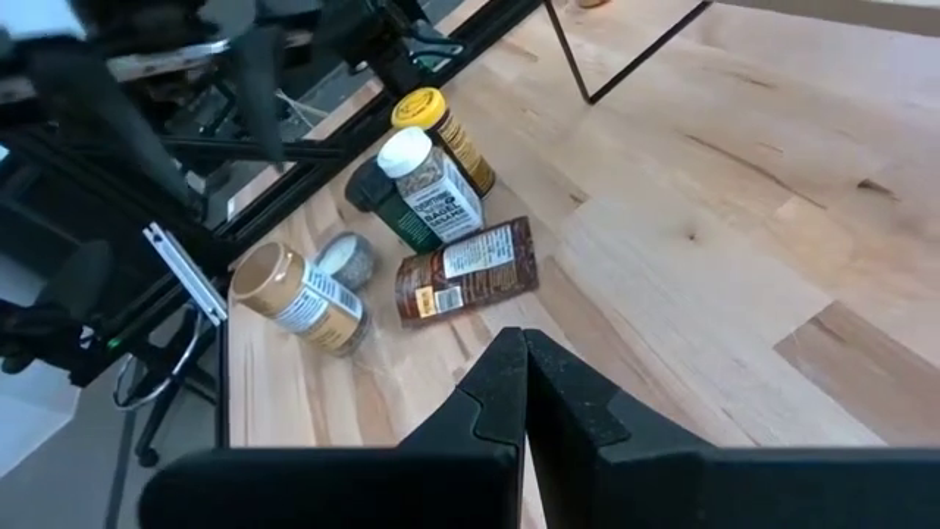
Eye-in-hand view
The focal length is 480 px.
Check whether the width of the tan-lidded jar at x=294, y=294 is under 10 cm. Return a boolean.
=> true
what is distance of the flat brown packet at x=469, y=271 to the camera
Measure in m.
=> 0.402
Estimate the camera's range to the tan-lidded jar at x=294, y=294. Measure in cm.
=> 37.8
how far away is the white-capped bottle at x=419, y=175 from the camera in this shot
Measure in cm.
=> 37.7
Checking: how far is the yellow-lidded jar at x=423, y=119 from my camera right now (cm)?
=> 39.0
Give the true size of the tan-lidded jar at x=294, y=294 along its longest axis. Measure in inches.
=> 4.9
